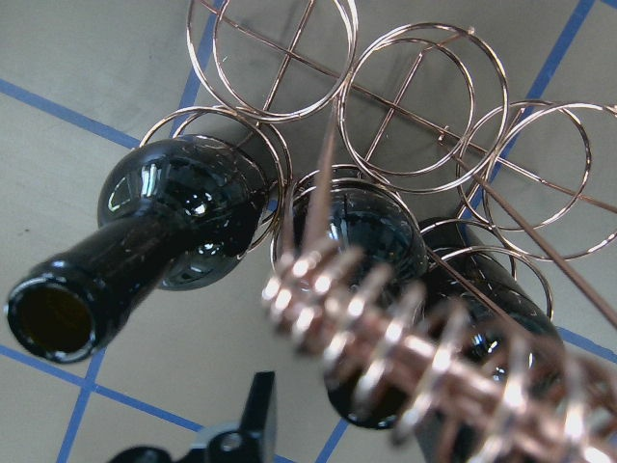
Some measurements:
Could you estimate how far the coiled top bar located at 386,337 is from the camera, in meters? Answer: Depth: 0.107 meters.
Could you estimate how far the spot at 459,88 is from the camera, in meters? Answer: Depth: 0.332 meters.
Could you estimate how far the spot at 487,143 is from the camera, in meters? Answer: Depth: 0.341 meters.
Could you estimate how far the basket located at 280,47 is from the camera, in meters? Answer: Depth: 0.328 meters.
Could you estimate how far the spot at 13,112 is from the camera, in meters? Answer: Depth: 0.355 meters.
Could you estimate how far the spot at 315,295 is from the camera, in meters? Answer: Depth: 0.113 meters.
